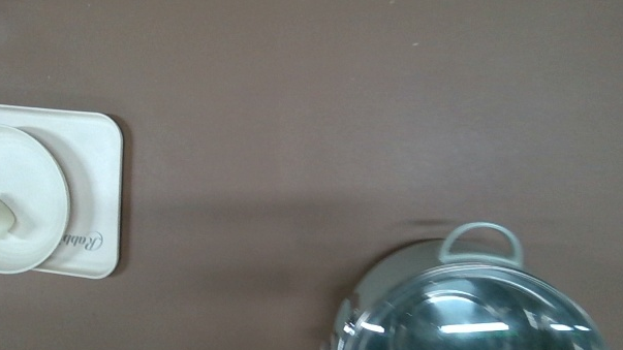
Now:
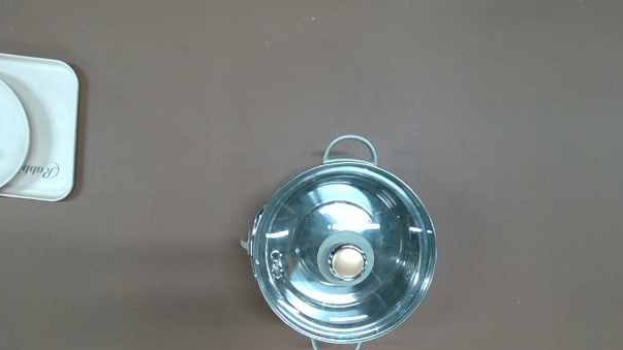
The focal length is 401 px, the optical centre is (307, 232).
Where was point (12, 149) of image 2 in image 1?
[52, 217]
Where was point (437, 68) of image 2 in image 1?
[595, 104]
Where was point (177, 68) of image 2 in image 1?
[238, 116]
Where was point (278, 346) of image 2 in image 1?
out of view
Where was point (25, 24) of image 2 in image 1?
[63, 71]
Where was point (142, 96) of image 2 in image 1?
[196, 152]
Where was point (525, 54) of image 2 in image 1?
out of view
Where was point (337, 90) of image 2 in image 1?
[448, 139]
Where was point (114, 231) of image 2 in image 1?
[165, 314]
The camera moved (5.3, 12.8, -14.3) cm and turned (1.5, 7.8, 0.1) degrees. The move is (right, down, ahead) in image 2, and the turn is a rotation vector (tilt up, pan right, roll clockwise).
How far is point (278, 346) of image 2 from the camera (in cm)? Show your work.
Same point in image 1: out of view, so can't triangulate
Depth: about 67.4 cm
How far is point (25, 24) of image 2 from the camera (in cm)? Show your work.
Same point in image 1: (63, 71)
Lens distortion: small
Corrected for the turn = (63, 71) rotated by (-1.5, -7.8, -0.1) degrees = (-16, 68)
Disparity in y = 68 - 24 = 44 px
Pixels from centre = 68 - 232 = -164 px
Depth = (focal length * move down - pixels from centre * move ahead) / disparity = (401 * 12.8 - (-164) * (-14.3)) / 44 = (5132.8 - 2345.2) / 44 = 2787.6 / 44 = 63.4 cm
